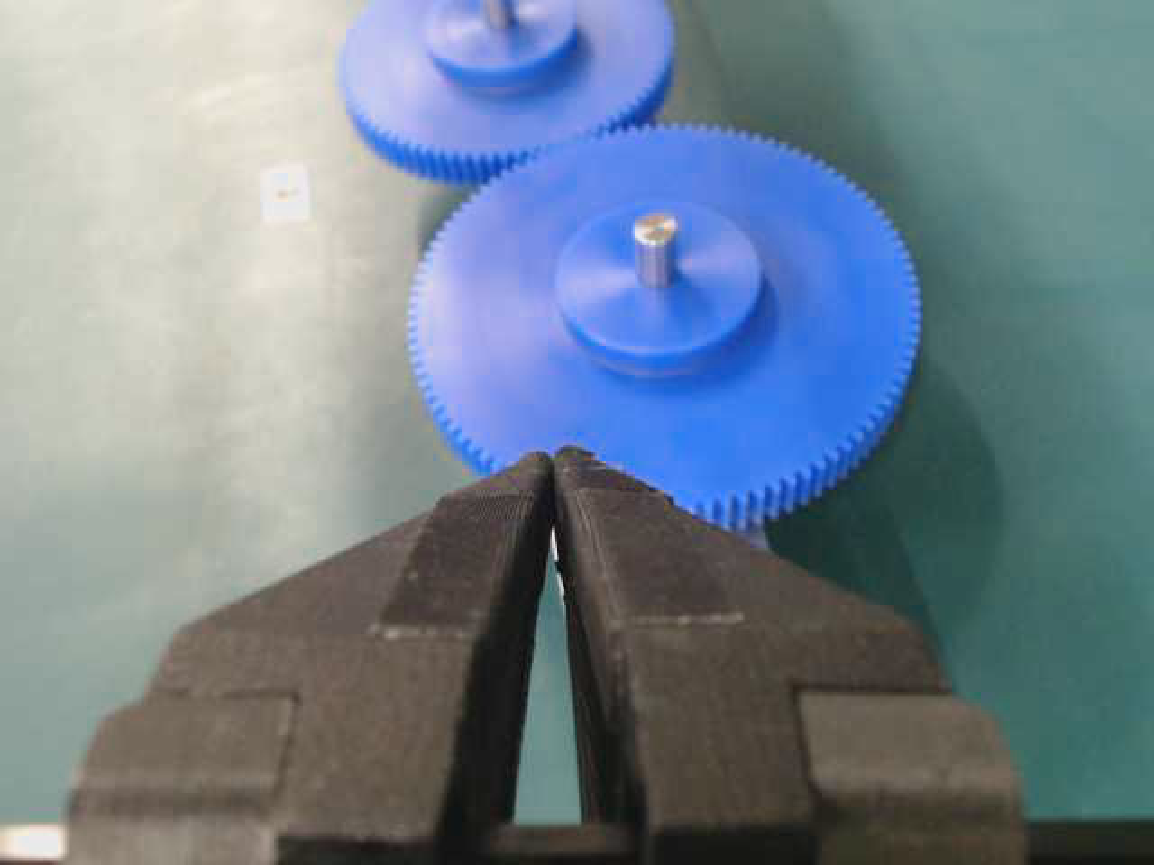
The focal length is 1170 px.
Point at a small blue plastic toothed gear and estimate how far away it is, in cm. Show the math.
Pixel: (740, 373)
Opposite edges: (423, 261), (910, 369)
Span in pixels = sqrt((910 - 423)^2 + (369 - 261)^2) = 499 px
Physical span ≈ 15.0 cm
Depth = focal length * physical span / span in pixels = 1170 * 15.0 / 499 = 35.2 cm
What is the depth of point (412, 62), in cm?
42.2
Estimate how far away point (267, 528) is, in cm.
38.1
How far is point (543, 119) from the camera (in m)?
0.401
